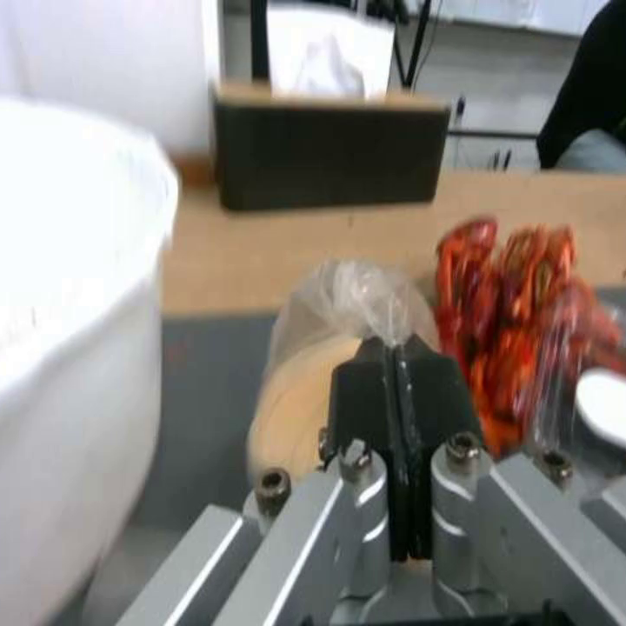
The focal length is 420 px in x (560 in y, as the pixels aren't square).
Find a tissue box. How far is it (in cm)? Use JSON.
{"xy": [291, 150], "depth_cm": 37.1}
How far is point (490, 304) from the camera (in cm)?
26.4
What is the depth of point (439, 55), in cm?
245.5
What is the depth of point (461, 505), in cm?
9.4
